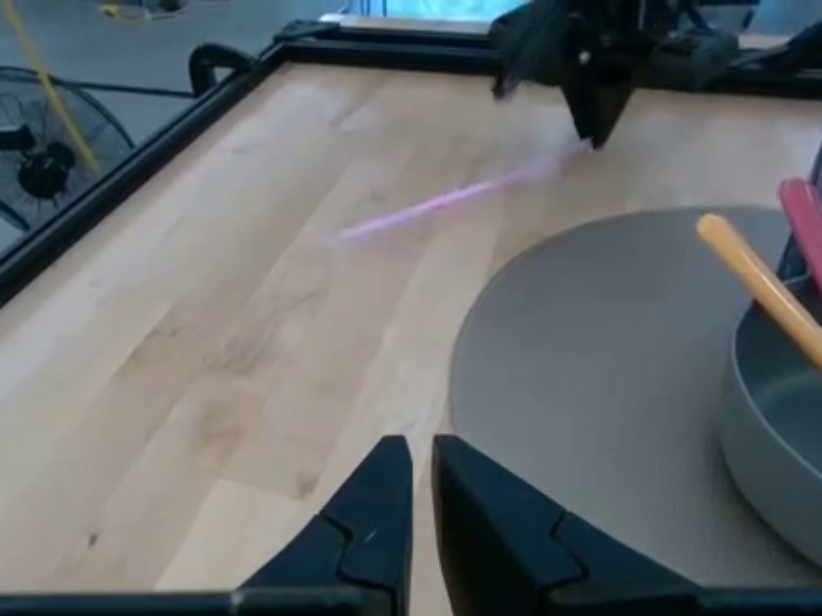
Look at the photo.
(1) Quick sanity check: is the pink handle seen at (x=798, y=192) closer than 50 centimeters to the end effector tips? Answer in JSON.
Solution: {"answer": true}
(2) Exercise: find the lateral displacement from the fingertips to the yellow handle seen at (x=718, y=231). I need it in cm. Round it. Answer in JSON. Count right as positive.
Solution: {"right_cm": 15}
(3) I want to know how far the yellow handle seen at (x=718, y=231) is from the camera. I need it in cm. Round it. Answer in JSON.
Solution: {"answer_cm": 28}
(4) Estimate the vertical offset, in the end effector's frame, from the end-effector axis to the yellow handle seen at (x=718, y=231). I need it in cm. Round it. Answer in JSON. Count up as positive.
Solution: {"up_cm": 1}
